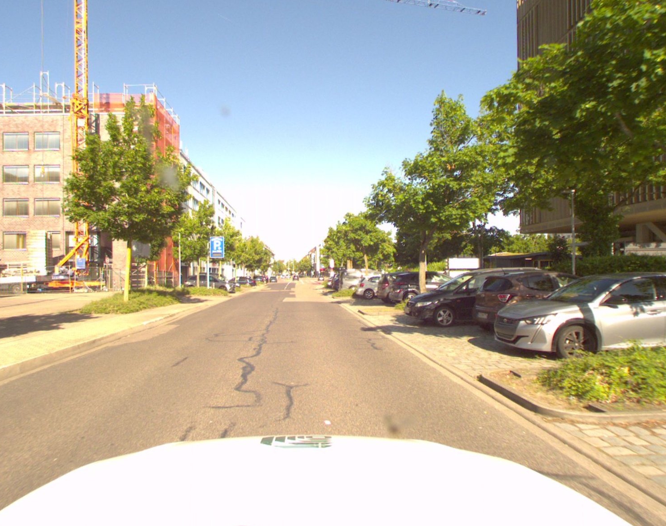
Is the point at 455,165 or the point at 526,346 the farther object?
the point at 455,165

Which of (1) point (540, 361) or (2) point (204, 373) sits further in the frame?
(1) point (540, 361)

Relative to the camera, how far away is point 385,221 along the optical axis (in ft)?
61.2

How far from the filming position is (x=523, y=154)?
270 inches

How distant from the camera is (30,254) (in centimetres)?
3284

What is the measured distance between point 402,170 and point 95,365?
1206 cm

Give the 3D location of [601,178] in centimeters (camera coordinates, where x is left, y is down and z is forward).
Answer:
(-1028, -323, 1810)

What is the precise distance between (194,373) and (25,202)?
42959mm

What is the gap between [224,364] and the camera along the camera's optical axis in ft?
23.4

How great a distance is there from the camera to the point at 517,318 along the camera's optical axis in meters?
8.10

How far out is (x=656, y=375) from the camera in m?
5.32

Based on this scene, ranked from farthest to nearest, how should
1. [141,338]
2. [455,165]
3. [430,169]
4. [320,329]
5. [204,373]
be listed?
1. [430,169]
2. [455,165]
3. [320,329]
4. [141,338]
5. [204,373]

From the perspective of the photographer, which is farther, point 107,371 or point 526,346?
point 526,346

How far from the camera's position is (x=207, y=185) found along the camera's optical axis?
76890mm

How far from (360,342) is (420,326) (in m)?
3.37

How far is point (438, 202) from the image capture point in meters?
15.8

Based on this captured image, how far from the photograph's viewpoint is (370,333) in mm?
11462

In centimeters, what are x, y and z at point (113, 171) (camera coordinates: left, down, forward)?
(855, -350, 1614)

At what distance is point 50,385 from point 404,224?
14.2 meters

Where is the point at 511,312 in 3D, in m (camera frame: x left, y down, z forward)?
(-3.22, 0.92, 8.39)

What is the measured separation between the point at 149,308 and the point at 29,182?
101ft

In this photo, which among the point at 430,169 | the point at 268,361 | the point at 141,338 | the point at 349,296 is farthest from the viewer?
the point at 349,296

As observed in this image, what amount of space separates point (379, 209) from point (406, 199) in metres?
2.01
